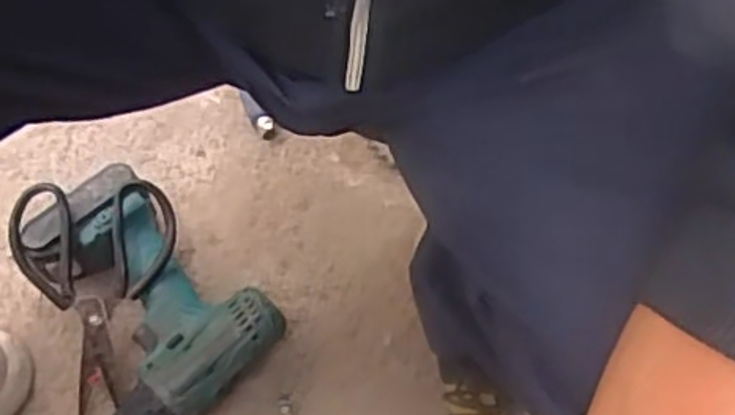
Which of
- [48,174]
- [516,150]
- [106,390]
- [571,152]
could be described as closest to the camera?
[571,152]

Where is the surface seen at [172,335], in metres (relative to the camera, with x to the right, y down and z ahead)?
(-0.146, 0.096, 0.667)

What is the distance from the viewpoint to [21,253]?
0.67 m

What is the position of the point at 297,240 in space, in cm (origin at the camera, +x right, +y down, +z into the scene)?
(-5.9, 2.8, 74.3)

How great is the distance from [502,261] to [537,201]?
35 mm

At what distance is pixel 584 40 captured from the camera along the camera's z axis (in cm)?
36.9

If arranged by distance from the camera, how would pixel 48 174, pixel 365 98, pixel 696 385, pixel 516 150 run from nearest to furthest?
pixel 696 385 → pixel 516 150 → pixel 365 98 → pixel 48 174

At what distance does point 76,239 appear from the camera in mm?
688

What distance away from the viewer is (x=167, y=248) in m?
0.69

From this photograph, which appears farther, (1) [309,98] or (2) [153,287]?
(2) [153,287]

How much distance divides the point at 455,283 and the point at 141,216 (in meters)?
0.28

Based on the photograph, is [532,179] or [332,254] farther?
[332,254]

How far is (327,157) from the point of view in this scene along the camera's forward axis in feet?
2.57

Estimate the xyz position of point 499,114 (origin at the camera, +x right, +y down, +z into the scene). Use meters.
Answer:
(0.059, -0.041, 0.398)

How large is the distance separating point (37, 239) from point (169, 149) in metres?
0.16

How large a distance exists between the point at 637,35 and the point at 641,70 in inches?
1.05

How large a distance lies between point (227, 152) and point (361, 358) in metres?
0.23

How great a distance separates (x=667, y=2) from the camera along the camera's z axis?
0.36m

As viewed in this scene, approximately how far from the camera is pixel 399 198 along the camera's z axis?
0.75 meters

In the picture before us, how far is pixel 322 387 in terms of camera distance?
68.0 centimetres

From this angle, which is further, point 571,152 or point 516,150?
point 516,150

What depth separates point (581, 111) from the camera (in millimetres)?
350

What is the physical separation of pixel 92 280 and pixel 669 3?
484 mm
